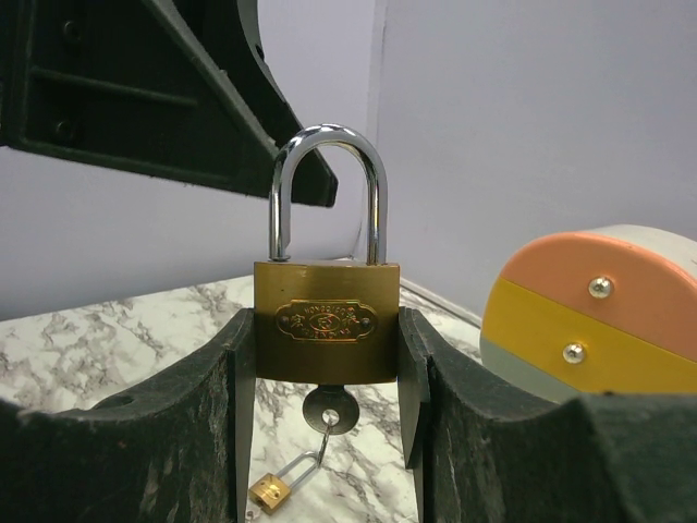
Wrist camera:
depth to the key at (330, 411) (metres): 0.147
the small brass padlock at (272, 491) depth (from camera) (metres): 0.381
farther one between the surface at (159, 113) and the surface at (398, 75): surface at (398, 75)
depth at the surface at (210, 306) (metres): 0.696
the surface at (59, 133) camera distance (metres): 0.135
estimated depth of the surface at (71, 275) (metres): 0.657
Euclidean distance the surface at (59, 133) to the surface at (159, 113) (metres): 0.034
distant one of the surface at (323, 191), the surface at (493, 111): surface at (493, 111)
